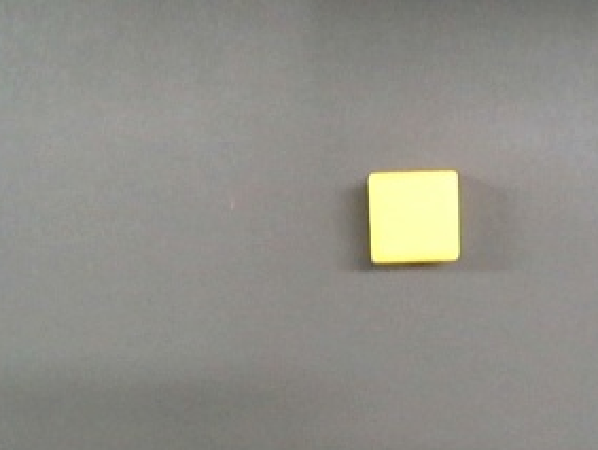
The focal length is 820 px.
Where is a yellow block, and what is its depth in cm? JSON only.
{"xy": [414, 206], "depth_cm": 46.3}
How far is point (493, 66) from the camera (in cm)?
49.7
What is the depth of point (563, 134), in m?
0.502
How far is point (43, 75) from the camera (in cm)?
50.3
